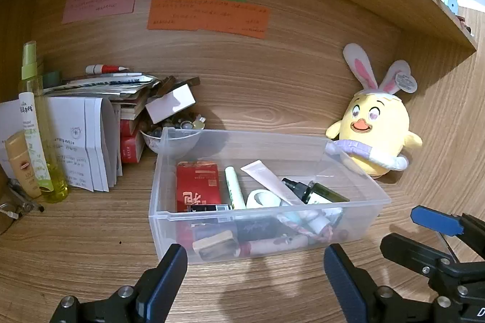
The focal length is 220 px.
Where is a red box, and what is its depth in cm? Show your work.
Position in the image: (197, 178)
Edge pixels: (176, 187), (219, 186)
Size in the image = sqrt((219 - 176)^2 + (187 - 186)^2) = 43 px
Actual size: about 5.4 cm
Distance from the camera = focal length * actual size / size in the image = 220 * 5.4 / 43 = 27.6 cm
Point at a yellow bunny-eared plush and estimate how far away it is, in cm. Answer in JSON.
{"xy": [375, 119], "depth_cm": 35.1}
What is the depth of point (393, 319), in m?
0.054
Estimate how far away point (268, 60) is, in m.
0.358
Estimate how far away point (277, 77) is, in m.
0.384
